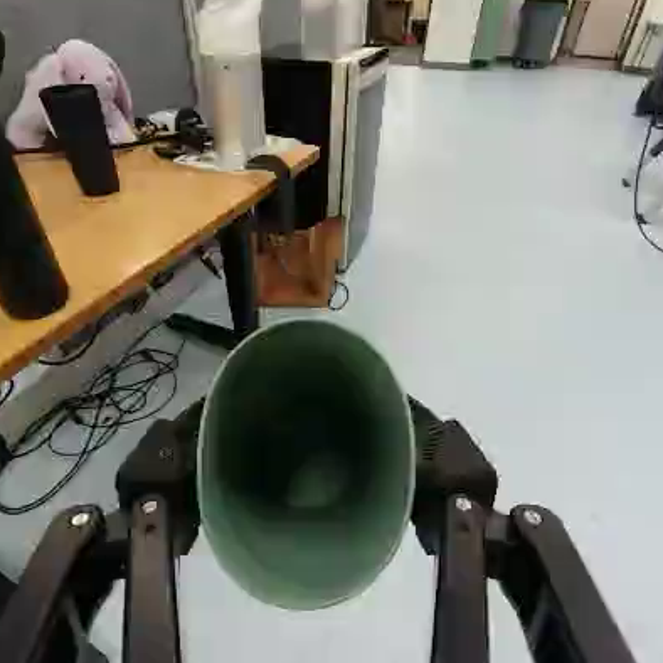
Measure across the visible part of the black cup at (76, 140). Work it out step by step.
Actual size ≈ 8.2 cm
Endpoints: (57, 145), (106, 133)
Size in the image = sqrt((106 - 57)^2 + (145 - 133)^2) = 50 px
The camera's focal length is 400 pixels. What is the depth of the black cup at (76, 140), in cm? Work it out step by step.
Depth = focal length * actual size / size in the image = 400 * 8.2 / 50 = 65.6 cm
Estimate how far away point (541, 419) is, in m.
1.226
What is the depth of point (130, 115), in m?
0.974
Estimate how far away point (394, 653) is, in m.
0.784
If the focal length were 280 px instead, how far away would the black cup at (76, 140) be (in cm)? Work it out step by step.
Depth = focal length * actual size / size in the image = 280 * 8.2 / 50 = 45.9 cm
